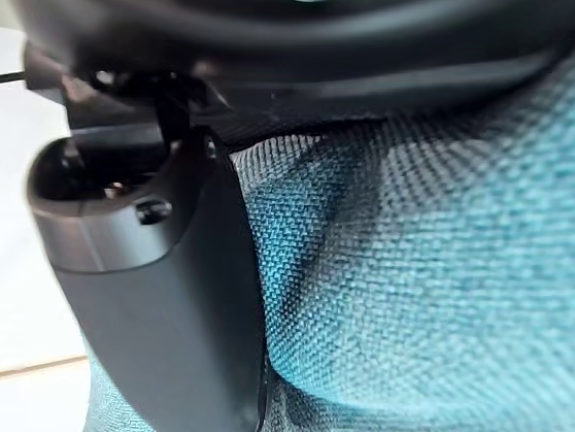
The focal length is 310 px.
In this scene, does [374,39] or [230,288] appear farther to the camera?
[230,288]

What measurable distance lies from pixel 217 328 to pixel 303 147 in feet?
0.149

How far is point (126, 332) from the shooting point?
62 mm

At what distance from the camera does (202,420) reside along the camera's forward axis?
0.238 ft

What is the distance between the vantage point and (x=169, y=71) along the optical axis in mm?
52

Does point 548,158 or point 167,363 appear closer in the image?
point 548,158

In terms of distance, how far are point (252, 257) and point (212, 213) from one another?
18 mm

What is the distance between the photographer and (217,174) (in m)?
0.064

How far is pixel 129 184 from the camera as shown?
0.062 meters

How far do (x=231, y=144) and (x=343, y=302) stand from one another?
0.049 meters

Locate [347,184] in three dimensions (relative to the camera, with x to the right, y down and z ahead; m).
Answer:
(0.013, -0.007, 0.070)

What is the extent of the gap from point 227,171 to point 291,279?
0.096 feet

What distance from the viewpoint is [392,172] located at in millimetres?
61

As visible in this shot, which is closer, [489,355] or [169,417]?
[489,355]

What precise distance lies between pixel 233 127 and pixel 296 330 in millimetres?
48

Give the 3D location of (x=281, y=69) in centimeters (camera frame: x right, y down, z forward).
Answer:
(-0.1, -2.3, 5.0)

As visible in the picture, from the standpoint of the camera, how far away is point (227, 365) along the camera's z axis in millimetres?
68

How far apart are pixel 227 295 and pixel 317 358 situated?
24 mm

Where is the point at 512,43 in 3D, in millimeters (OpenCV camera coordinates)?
(31, -24, 44)

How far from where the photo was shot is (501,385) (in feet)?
0.160

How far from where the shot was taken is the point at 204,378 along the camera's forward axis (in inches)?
2.64
